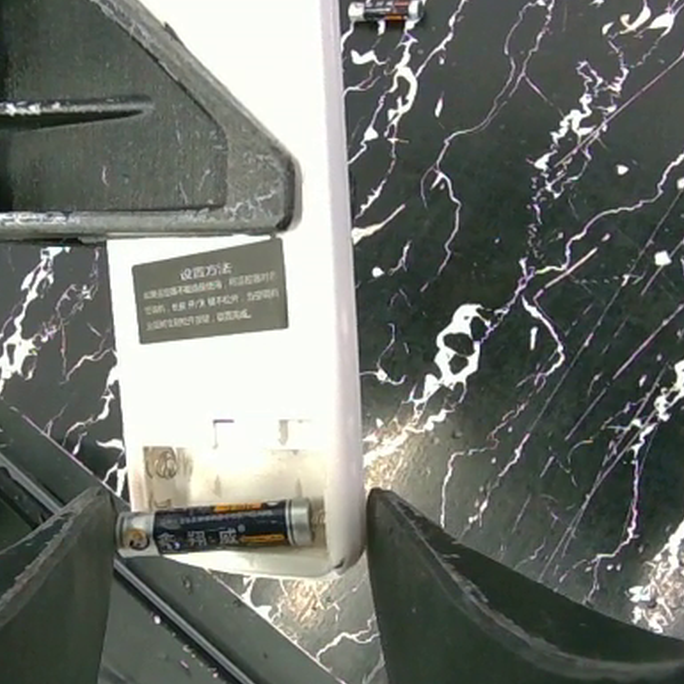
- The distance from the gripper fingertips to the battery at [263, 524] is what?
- 0.5 in.
